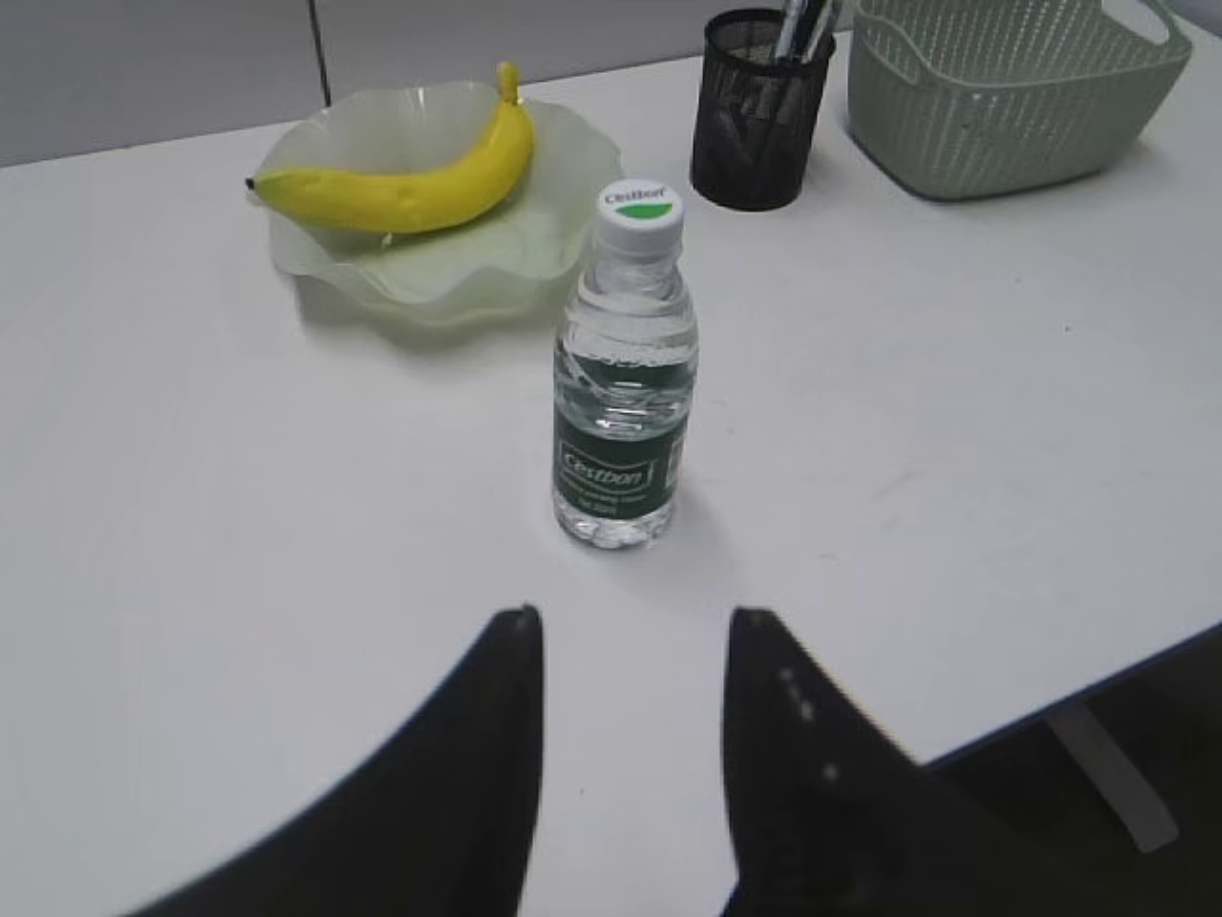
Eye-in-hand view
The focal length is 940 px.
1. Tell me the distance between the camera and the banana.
Approx. 560 mm.
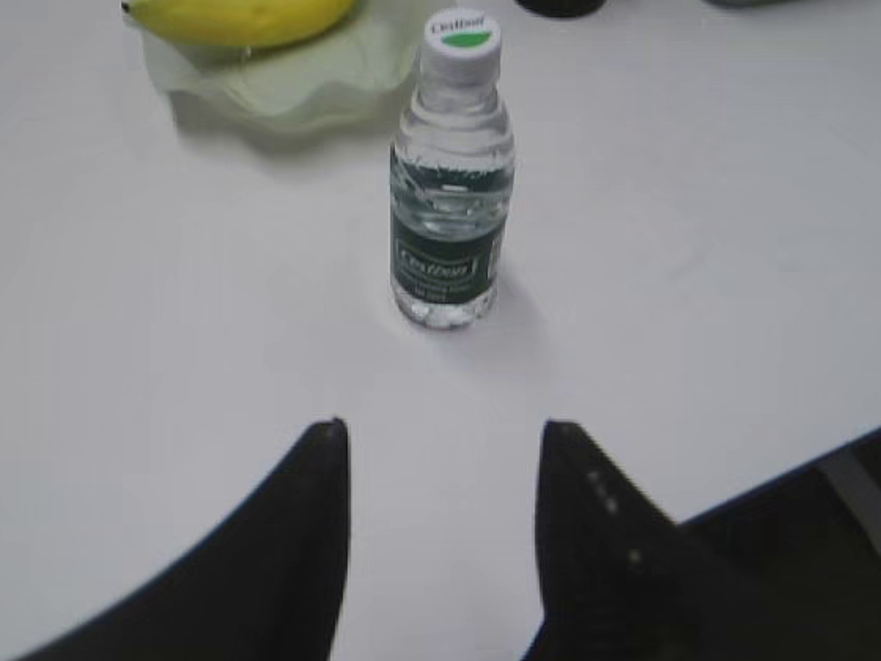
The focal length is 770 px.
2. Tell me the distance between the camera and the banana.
Approx. 538 mm.
